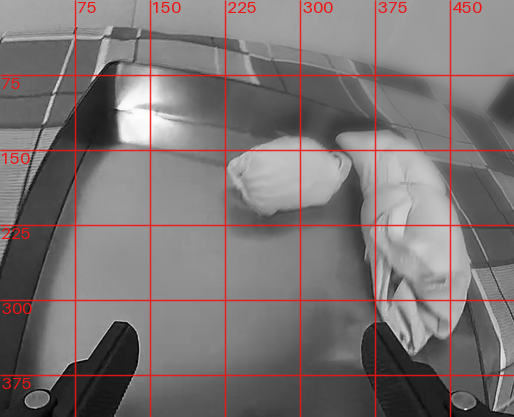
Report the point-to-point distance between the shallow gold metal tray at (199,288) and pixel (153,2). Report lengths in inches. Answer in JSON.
{"value_in": 14.8}
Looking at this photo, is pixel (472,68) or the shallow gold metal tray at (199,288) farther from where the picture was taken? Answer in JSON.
{"value": "pixel (472,68)"}
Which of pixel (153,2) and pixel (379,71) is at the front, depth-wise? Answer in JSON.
{"value": "pixel (153,2)"}
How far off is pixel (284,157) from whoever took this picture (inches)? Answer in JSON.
{"value_in": 10.4}
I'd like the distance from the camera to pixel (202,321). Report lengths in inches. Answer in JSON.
{"value_in": 8.7}
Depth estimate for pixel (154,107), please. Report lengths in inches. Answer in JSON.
{"value_in": 12.3}
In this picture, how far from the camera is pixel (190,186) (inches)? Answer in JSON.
{"value_in": 11.3}
